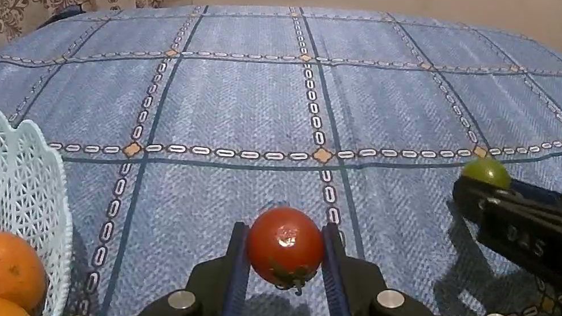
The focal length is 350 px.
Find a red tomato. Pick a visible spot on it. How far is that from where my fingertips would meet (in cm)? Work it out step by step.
Where the fingertips would meet: pixel (282, 238), depth ≈ 13.1 cm
Red tomato: pixel (285, 245), depth ≈ 10.6 cm
Ahead = object depth - fingertip depth = 10.6 - 13.1 = -2.5 cm
Right of the fingertips ≈ 0.1 cm
Down from the fingertips ≈ -0.4 cm
Distance = √(ahead² + right² + down²) = √((-2.5)² + 0.1² + (-0.4)²) = 2.5 cm
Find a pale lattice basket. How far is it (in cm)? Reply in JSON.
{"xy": [19, 161], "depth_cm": 15.8}
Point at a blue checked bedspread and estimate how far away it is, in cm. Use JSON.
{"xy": [230, 93], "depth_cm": 27.0}
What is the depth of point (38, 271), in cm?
12.2
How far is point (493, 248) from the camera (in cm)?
11.6
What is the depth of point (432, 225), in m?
0.192
